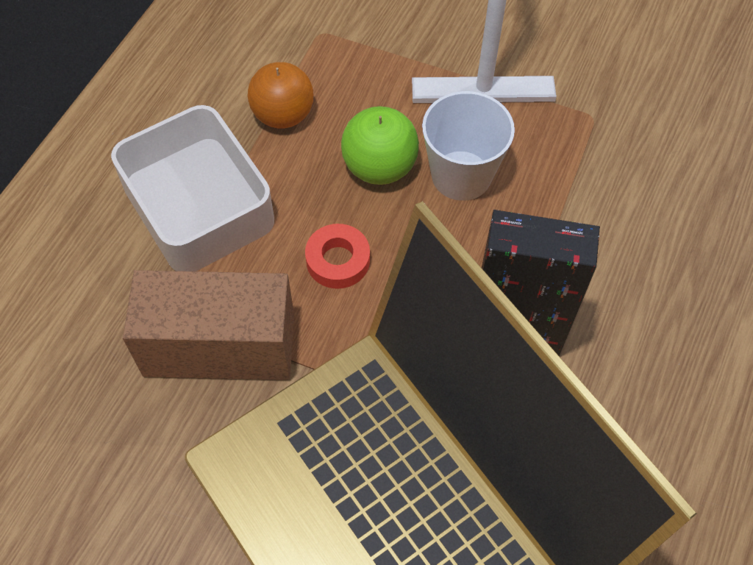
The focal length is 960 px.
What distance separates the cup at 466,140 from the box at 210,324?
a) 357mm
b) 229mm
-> a
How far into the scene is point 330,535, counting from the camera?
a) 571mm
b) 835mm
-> b
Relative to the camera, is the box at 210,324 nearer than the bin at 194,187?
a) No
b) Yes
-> b
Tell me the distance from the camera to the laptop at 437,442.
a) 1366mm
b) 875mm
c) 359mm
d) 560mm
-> b
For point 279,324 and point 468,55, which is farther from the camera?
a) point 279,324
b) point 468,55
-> b
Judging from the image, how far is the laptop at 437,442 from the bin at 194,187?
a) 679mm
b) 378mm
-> b
